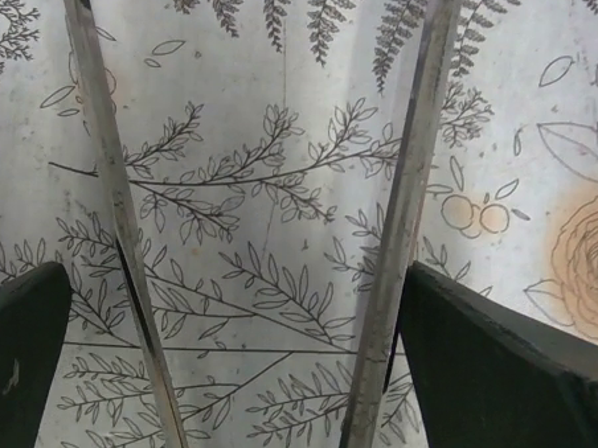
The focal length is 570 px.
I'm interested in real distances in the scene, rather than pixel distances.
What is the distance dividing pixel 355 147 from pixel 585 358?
8.5 centimetres

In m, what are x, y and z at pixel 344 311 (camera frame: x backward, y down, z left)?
(-0.157, 0.023, -0.012)

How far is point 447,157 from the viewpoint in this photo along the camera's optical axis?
0.534 feet

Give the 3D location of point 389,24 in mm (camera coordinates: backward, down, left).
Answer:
(-162, -56, -25)

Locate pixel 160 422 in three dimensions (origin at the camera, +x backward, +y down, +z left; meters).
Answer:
(-0.148, 0.052, 0.037)

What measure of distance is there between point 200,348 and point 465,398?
0.227 feet

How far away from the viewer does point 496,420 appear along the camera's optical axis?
0.10m

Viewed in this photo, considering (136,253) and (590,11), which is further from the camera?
(590,11)

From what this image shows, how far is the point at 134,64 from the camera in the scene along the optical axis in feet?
0.50

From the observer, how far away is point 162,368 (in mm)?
149

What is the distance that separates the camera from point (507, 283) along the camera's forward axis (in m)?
0.16

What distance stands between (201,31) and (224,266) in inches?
2.56

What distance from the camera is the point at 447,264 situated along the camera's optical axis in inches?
6.35

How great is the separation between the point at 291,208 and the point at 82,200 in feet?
0.18

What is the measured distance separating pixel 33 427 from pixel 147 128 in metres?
0.08

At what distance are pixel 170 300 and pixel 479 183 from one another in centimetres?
9.0

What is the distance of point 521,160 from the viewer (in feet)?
0.54

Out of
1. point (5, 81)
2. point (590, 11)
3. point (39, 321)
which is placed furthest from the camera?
point (590, 11)

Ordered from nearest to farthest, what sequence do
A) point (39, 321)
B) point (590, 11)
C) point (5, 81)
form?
1. point (39, 321)
2. point (5, 81)
3. point (590, 11)

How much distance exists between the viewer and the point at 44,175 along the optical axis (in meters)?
0.15

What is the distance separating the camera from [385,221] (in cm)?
15.9

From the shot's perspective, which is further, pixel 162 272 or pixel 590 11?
pixel 590 11

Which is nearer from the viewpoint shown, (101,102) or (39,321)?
(39,321)
